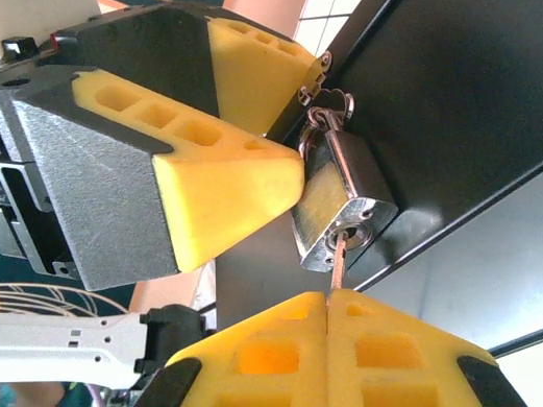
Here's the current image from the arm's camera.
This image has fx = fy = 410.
Query: Is the closest approach of the TCP's axis to the padlock at <348, 183> within 0.38 in? (yes/no)
Result: no
Query: How much must you move, and which ways, to put your fingers on the key at <338, 266>?
Result: right 0.1 in; up 0.1 in; forward 0.5 in
Query: How far forward must the end effector still travel before its fingertips draw level with the padlock at <348, 183>?
Result: 0.9 in
